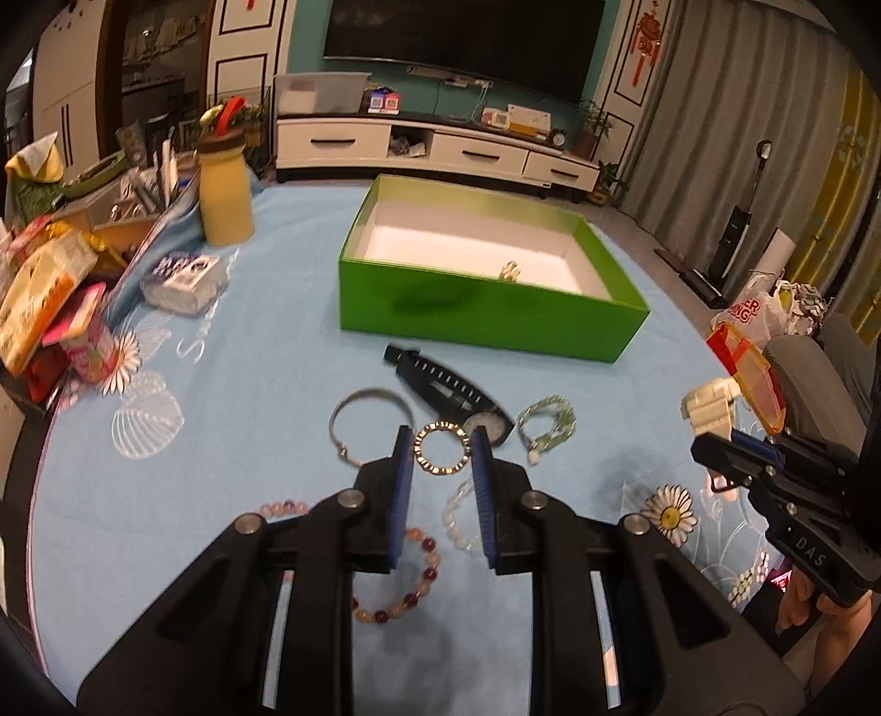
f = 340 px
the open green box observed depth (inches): 10.6
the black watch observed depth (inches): 9.1
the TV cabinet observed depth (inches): 64.7
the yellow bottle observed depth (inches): 11.7
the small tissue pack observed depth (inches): 9.7
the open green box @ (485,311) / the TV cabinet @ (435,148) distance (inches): 68.8
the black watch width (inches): 1.3
